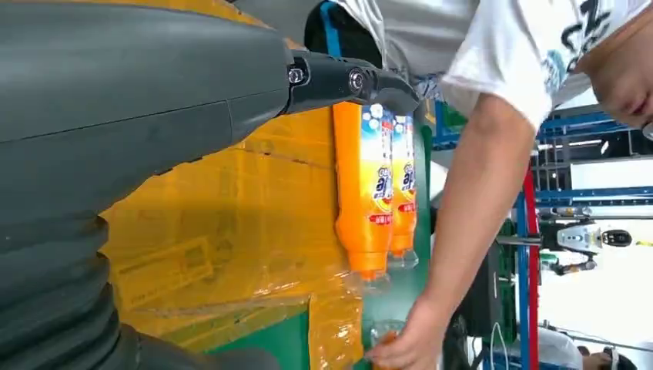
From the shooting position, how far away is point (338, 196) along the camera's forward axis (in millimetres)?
412

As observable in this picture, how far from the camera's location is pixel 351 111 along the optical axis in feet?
1.307

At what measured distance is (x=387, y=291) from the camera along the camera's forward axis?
52.2 centimetres

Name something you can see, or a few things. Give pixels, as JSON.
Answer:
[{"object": "yellow sheet", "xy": [232, 224]}]

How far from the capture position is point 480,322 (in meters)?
0.726

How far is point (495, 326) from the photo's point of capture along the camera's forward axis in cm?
75.2
